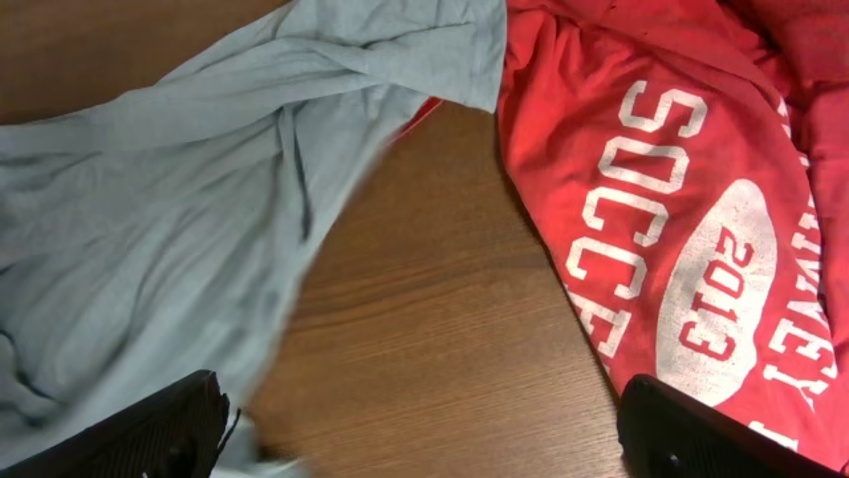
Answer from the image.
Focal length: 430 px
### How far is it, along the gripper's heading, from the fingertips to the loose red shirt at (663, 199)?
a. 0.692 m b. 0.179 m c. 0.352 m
b.

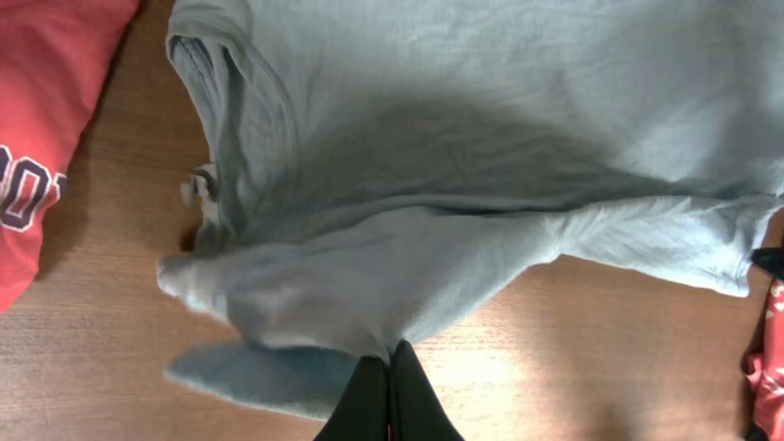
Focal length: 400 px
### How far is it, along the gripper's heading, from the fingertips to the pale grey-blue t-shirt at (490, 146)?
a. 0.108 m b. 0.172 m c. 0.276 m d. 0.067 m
c.

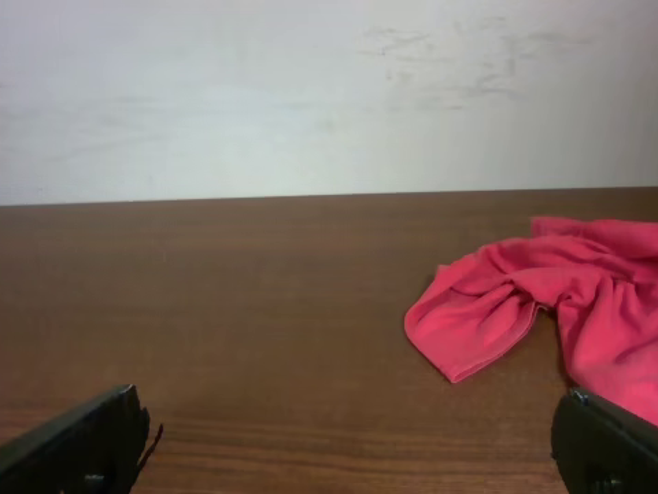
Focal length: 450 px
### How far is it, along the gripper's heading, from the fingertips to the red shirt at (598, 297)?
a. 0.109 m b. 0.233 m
b.

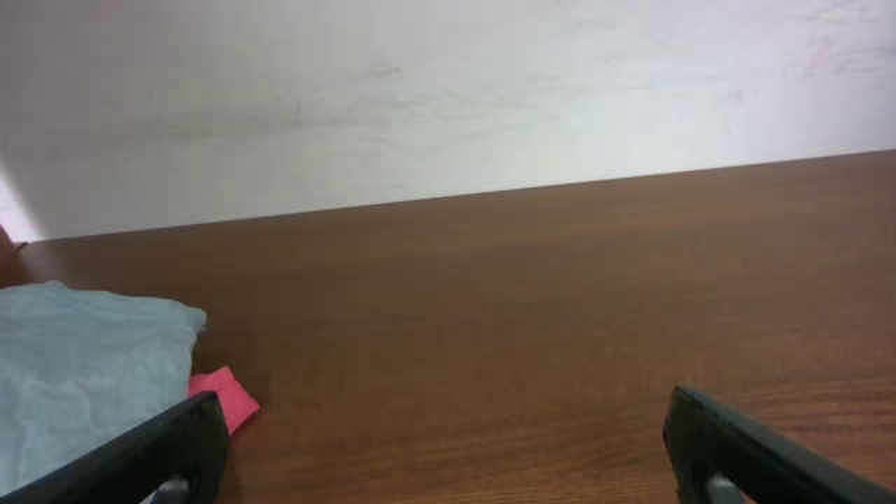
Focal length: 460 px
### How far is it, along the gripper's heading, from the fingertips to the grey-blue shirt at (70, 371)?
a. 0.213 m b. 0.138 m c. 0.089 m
b.

